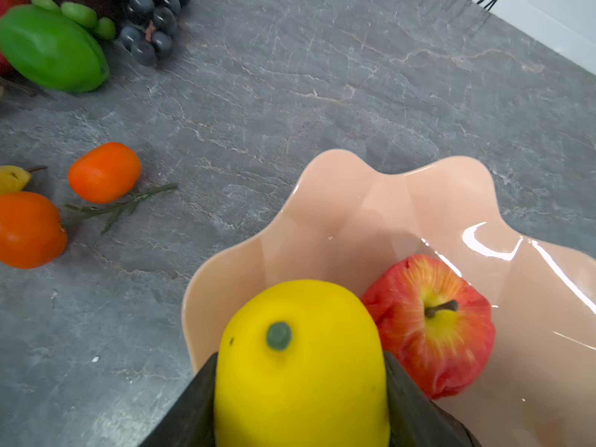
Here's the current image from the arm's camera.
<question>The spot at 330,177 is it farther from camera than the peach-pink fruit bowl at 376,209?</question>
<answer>no</answer>
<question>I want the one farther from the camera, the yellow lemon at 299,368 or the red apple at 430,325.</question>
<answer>the red apple</answer>
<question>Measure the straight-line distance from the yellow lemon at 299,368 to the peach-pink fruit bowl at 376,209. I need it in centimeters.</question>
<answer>~13.2 centimeters</answer>
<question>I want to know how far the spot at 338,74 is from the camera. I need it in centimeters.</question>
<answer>~25.9 centimeters</answer>
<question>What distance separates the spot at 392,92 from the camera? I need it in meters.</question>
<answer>~0.261 meters</answer>
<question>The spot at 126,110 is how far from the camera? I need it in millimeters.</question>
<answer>~215 millimeters</answer>
